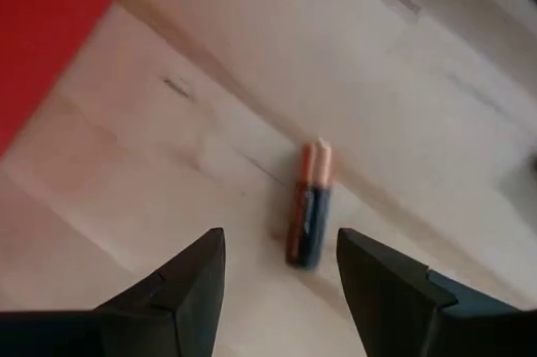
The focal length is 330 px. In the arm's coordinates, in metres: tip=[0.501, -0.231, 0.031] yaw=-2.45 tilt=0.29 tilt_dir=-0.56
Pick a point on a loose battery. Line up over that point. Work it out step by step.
Loose battery: at (308, 205)
Where the gripper would land: (289, 229)
Error right in the image ~ 0.008 m
Error up in the image ~ 0.009 m
Image right, in the arm's axes = (cos(yaw), sin(yaw)) = (cos(-2.45), sin(-2.45)) = (-0.770, -0.638)
Image up, in the arm's axes = (-sin(yaw), cos(yaw)) = (0.638, -0.770)
Move = error right * image right + error up * image up = 0.008 * (-0.770, -0.638) + 0.009 * (0.638, -0.770) = (0.000, -0.012) m
Target = tip + move = (0.501, -0.231) + (0.000, -0.012) = (0.501, -0.243) m
Length of the move = sqrt(0.000**2 + (-0.012)**2) = 0.012 m
Already lined up (within 0.02 m)? 0.012 < 0.02, so yes
